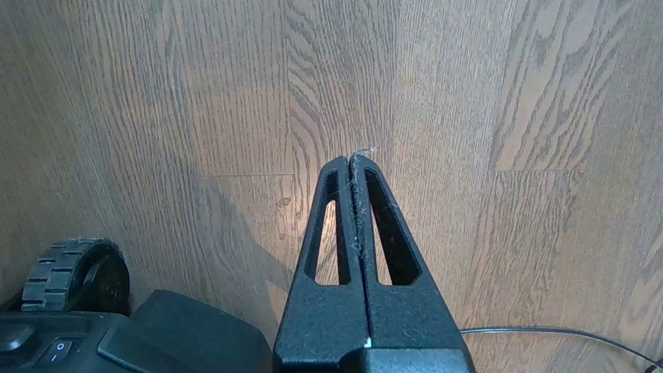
Q: What's the depth of pixel (164, 53) in this frame? Answer in a sentence.
A: Pixel (164, 53) is at a depth of 41.9 centimeters.
Q: If you stretched a string from pixel (482, 115) straight to pixel (227, 290), how long would it be? Answer in a sentence.
A: A string stretched from pixel (482, 115) to pixel (227, 290) would measure 43.1 centimeters.
Q: What's the range from the camera to pixel (102, 83)? Answer in a sentence.
A: Pixel (102, 83) is at a depth of 43.2 centimeters.
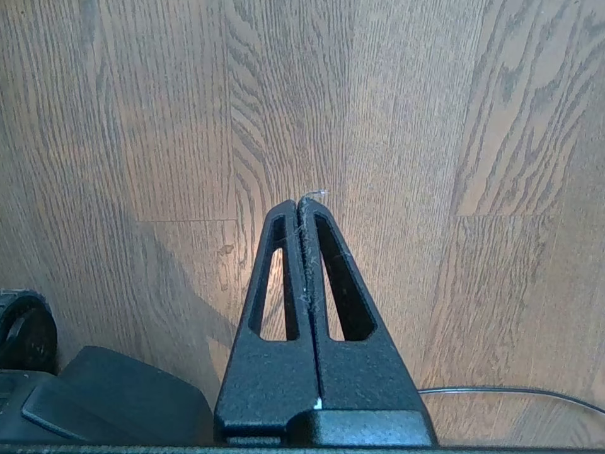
Q: What's the depth of pixel (503, 112) in this frame? Answer in a sentence.
A: Pixel (503, 112) is at a depth of 44.6 centimeters.
Q: If you stretched a string from pixel (440, 106) straight to pixel (503, 112), how long would it be? Answer in a sentence.
A: A string stretched from pixel (440, 106) to pixel (503, 112) would measure 6.7 centimeters.
Q: What's the range from the camera to pixel (13, 390)? Answer in a sentence.
A: Pixel (13, 390) is at a depth of 32.7 centimeters.
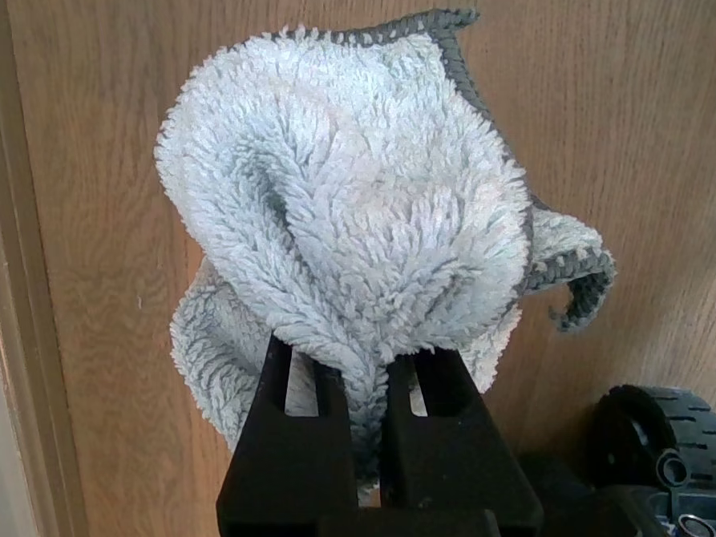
Q: What's the depth of pixel (38, 296) in this frame? Answer in a sentence.
A: Pixel (38, 296) is at a depth of 46.1 centimeters.
Q: If you stretched a string from pixel (38, 296) straight to pixel (644, 115), how long would it be? Answer in a sentence.
A: A string stretched from pixel (38, 296) to pixel (644, 115) would measure 56.1 centimeters.
Q: What's the range from the camera to pixel (644, 115)? Answer in a sentence.
A: Pixel (644, 115) is at a depth of 47.3 centimeters.
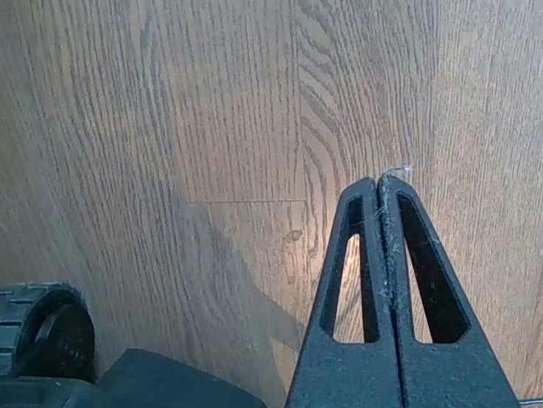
Q: What's the depth of the ribbed base wheel at (22, 327) in this frame? Answer in a sentence.
A: The ribbed base wheel at (22, 327) is at a depth of 46.7 centimeters.
Q: If you stretched a string from the ribbed base wheel at (22, 327) straight to pixel (119, 103), how long would it be? Answer in a sentence.
A: A string stretched from the ribbed base wheel at (22, 327) to pixel (119, 103) would measure 22.3 centimeters.
Q: What's the range from the camera to pixel (199, 123)? Answer in a sentence.
A: Pixel (199, 123) is at a depth of 47.0 centimeters.
